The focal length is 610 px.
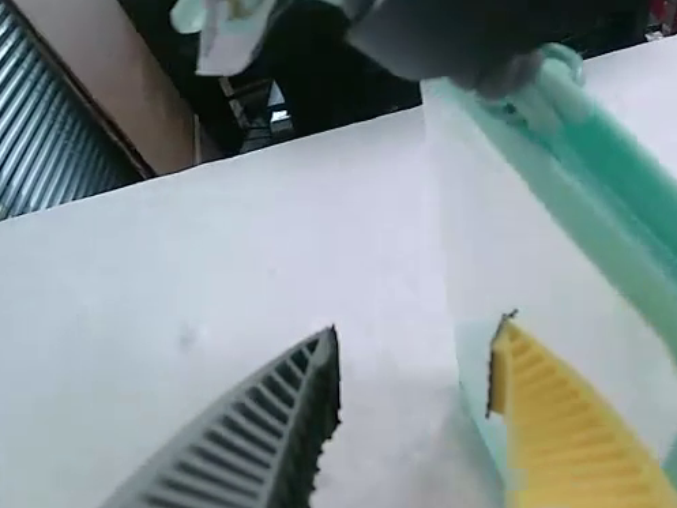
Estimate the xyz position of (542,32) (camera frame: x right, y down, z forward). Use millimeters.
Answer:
(28, -30, 81)

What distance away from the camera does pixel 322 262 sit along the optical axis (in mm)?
427

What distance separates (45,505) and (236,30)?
1.003 feet

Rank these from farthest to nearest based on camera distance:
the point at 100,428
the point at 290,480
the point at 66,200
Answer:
the point at 66,200 → the point at 100,428 → the point at 290,480

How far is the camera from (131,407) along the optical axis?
376 mm

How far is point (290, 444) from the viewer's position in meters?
0.10

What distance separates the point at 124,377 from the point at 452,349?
20.4cm

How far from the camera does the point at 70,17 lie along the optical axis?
41.68 inches

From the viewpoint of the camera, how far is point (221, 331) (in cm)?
40.3

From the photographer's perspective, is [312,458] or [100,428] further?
[100,428]

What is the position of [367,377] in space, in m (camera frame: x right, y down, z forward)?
(0.016, 0.070, 0.349)

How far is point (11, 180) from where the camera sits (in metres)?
0.93

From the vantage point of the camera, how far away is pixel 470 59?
96 millimetres

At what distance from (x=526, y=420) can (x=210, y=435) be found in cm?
5.1

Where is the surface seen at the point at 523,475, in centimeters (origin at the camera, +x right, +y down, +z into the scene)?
(2.7, 3.2, 9.0)

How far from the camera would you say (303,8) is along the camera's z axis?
2.039 feet

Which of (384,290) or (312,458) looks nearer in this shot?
(312,458)

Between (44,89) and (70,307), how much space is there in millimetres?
755

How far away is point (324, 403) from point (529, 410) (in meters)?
0.04

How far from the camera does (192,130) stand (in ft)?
4.61

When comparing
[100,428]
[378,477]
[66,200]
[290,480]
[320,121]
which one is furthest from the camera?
[66,200]

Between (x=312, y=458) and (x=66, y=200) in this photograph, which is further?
(x=66, y=200)
